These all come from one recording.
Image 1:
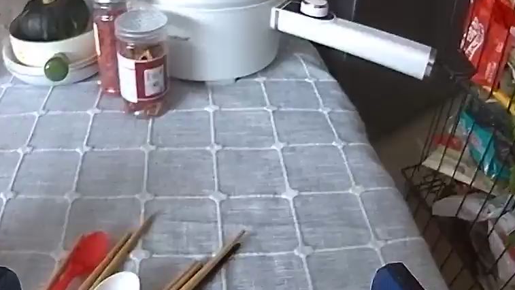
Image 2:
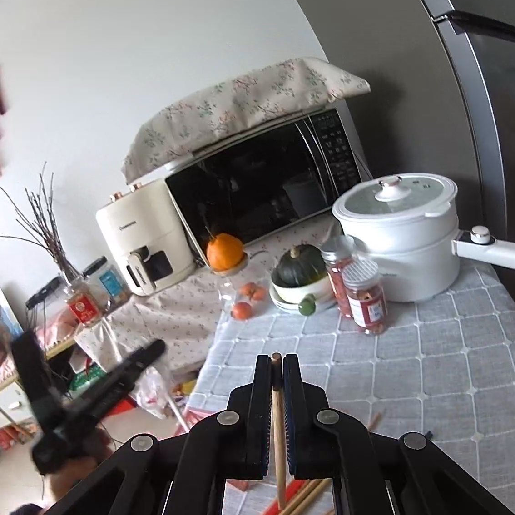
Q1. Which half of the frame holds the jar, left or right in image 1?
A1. left

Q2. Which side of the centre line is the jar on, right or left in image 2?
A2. right

